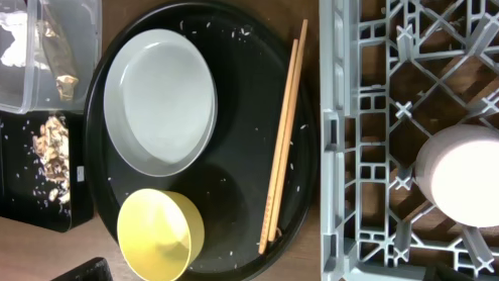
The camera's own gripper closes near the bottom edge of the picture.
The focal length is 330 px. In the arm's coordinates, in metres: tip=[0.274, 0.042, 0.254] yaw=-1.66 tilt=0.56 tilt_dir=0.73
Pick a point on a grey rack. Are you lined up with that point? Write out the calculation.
Grey rack: pixel (379, 127)
Spot straight below the gripper: (371, 179)
Error right in the picture: about 0.006 m
Error up in the picture: about 0.051 m
Picture right, in the arm's axes = (cos(yaw), sin(yaw)) = (cos(-1.66), sin(-1.66)) = (-0.089, -0.996)
Picture up, in the arm's axes = (-sin(yaw), cos(yaw)) = (0.996, -0.089)
Move = error right * picture right + error up * picture up = 0.006 * (-0.089, -0.996) + 0.051 * (0.996, -0.089) = (0.050, -0.011) m
Target = tip + move = (0.274, 0.042) + (0.050, -0.011) = (0.324, 0.031) m
Length of the move = sqrt(0.050^2 + (-0.011)^2) = 0.051 m
Lined up (within 0.02 m)? 0.051 >= 0.02, so no
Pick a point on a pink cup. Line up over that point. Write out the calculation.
Pink cup: pixel (475, 176)
Spot straight below the gripper: (371, 179)
Error right in the picture: about 0.073 m
Error up in the picture: about 0.018 m
Picture right, in the arm's axes = (cos(yaw), sin(yaw)) = (cos(-1.66), sin(-1.66)) = (-0.089, -0.996)
Picture up, in the arm's axes = (-sin(yaw), cos(yaw)) = (0.996, -0.089)
Move = error right * picture right + error up * picture up = 0.073 * (-0.089, -0.996) + 0.018 * (0.996, -0.089) = (0.011, -0.074) m
Target = tip + move = (0.274, 0.042) + (0.011, -0.074) = (0.285, -0.032) m
Length of the move = sqrt(0.011^2 + (-0.074)^2) = 0.075 m
Lined up before moving (within 0.02 m)? 0.075 >= 0.02, so no
